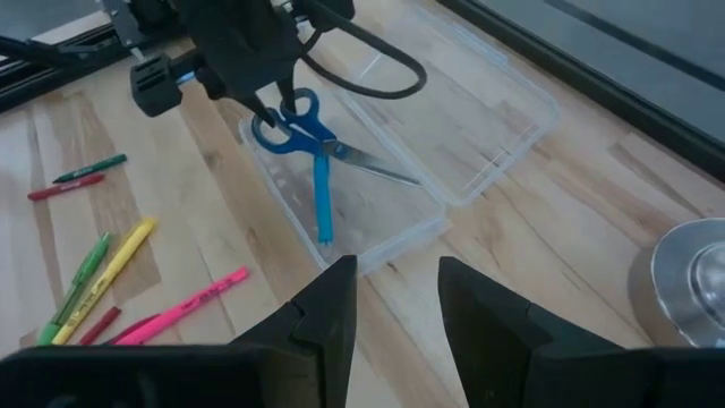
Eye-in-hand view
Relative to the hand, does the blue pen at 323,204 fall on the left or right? left
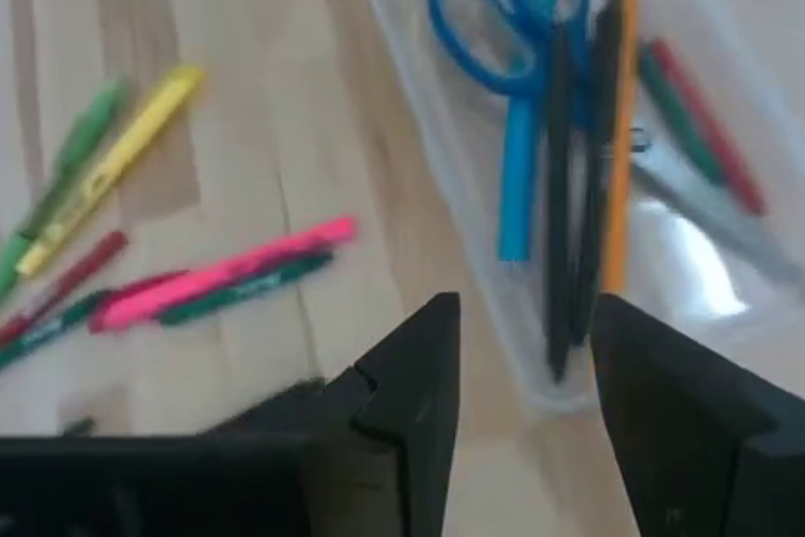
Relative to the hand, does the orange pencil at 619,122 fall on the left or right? right
